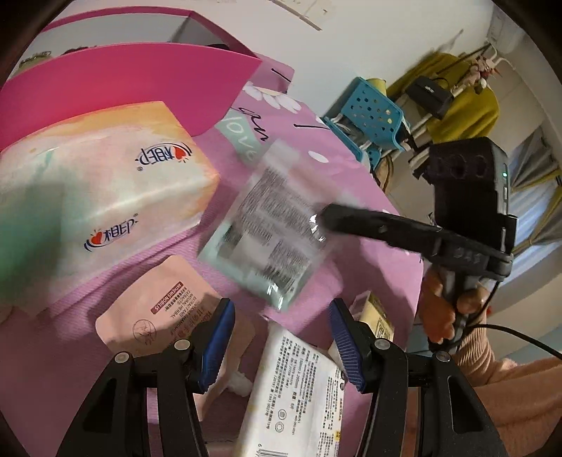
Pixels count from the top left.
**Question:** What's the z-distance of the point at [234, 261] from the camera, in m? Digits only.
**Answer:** 0.135

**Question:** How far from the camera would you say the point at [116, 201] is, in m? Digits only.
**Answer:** 0.067

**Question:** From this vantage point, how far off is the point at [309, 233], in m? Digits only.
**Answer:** 0.134

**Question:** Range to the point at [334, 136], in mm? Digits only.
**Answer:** 380

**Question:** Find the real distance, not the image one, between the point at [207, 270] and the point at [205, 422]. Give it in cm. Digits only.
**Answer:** 9.5

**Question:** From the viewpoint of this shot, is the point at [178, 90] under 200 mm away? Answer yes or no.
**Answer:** Yes.

